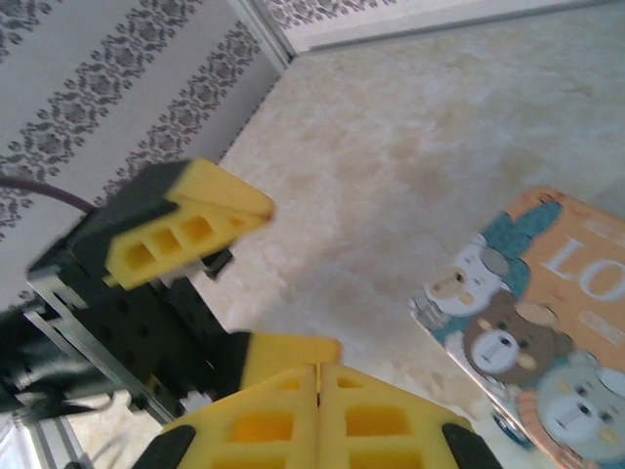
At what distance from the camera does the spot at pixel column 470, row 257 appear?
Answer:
0.262 m
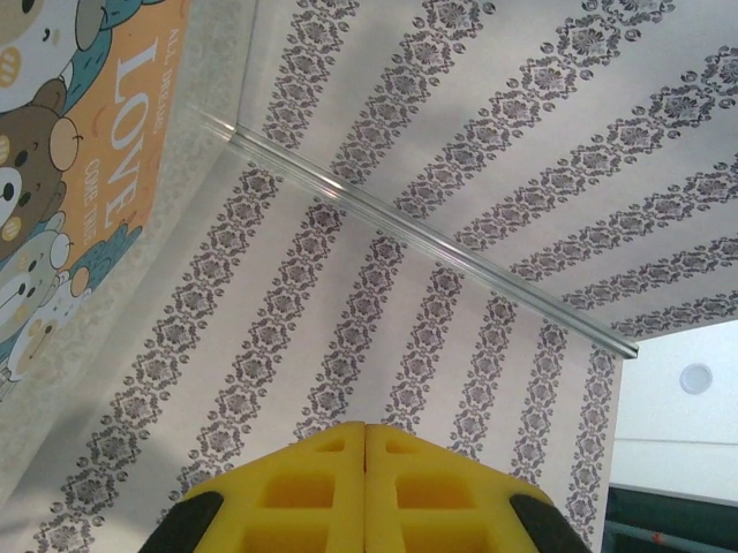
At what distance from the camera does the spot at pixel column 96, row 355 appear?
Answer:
0.594 m
